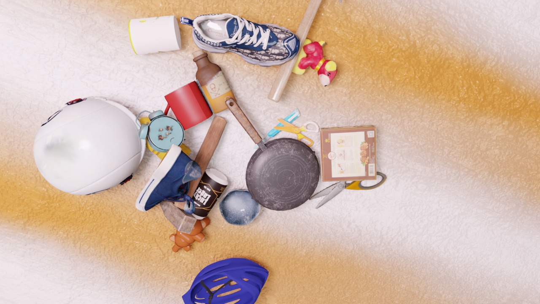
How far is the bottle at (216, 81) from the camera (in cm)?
96.7
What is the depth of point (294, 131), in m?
1.020
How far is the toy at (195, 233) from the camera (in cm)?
108.0
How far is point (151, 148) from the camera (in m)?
0.964
